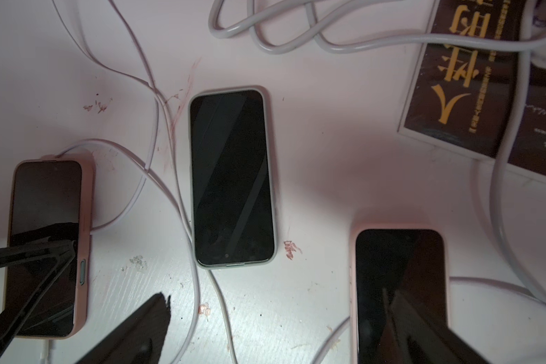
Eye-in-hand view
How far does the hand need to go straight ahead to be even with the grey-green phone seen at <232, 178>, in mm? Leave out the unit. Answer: 126
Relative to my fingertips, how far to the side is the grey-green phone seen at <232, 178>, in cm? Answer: 4.1 left
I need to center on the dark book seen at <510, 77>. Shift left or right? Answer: right
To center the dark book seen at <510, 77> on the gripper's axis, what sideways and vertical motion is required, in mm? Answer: 201 right, 67 up
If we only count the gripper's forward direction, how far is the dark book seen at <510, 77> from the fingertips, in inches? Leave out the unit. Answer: 6.0
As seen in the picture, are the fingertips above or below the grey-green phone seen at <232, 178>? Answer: below
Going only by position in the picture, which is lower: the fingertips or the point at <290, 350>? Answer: the point at <290, 350>
